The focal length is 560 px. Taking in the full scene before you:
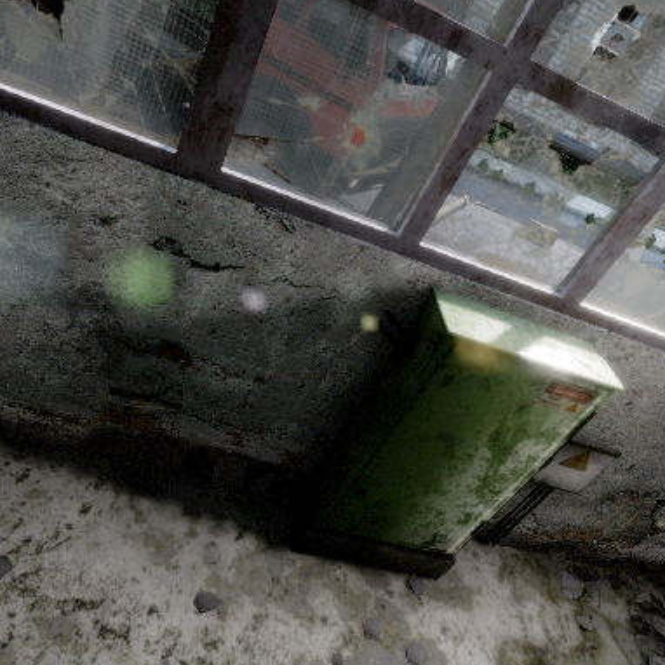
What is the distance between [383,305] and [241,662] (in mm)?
2625

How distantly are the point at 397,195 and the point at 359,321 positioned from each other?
5850mm

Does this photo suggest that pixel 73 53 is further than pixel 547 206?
No

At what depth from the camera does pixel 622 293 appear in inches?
564

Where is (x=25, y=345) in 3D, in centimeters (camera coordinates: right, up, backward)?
(-213, -8, -380)

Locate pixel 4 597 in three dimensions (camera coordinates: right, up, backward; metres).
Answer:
(-2.09, -1.68, -3.55)

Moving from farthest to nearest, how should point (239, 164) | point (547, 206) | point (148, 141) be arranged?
1. point (547, 206)
2. point (239, 164)
3. point (148, 141)

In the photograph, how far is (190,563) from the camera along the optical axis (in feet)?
13.9

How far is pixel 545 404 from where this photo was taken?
380 centimetres

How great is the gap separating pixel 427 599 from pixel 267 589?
4.80 ft

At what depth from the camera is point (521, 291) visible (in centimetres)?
384

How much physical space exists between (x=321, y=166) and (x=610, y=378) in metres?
5.92

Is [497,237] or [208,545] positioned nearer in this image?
[208,545]

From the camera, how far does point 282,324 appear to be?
12.6 feet

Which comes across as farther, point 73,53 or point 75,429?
point 73,53

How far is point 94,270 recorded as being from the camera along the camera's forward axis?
137 inches

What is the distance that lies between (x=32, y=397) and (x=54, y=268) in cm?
120

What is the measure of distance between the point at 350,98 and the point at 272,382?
17.6 ft

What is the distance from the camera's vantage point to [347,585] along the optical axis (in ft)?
15.3

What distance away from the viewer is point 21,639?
3.43 meters

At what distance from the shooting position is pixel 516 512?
17.7 ft

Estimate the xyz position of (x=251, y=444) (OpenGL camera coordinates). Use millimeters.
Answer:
(-669, -907, -4577)

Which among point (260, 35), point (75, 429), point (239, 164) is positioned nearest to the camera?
point (260, 35)
